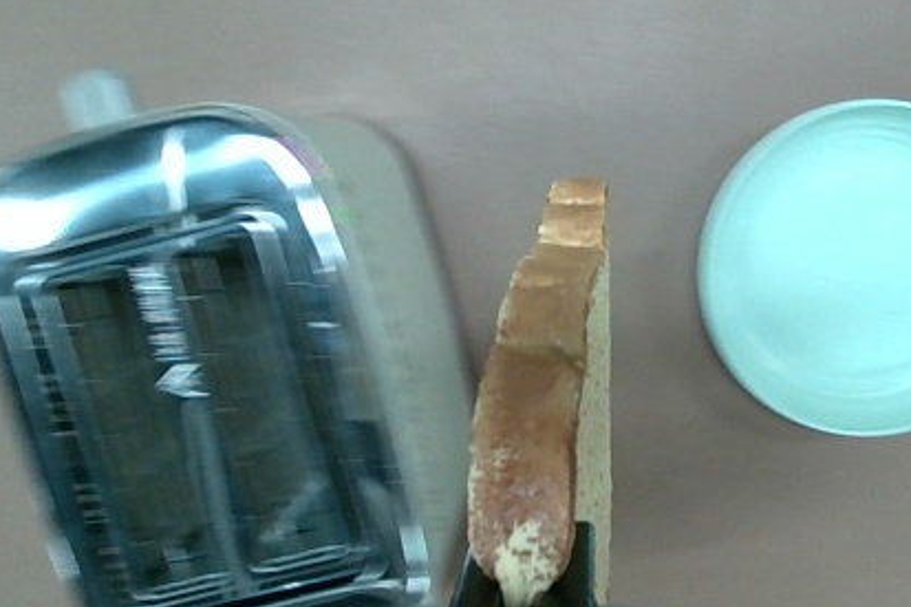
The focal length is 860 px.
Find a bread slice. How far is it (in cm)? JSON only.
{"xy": [541, 435], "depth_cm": 13.6}
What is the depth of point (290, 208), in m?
0.338
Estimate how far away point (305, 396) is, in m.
0.350
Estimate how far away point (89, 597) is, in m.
0.352
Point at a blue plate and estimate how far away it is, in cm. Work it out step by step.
Pixel: (874, 237)
Edge pixels: (872, 100), (872, 435)
Size in pixels = 435 - 100 = 335 px
Physical size ≈ 20.0 cm
Distance from the camera = focal length · physical size / size in pixels = 860 · 20.0 / 335 = 51.3 cm
